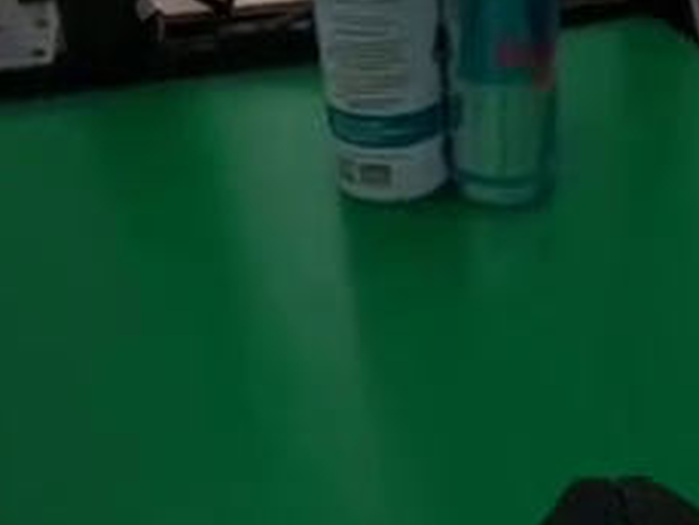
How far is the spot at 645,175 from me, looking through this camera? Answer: Roughly 490 mm.
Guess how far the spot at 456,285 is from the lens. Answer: Close to 427 mm.
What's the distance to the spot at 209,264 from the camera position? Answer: The camera is 462 mm from the spot at 209,264.
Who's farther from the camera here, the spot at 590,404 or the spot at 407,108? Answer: The spot at 407,108 is the farther one.
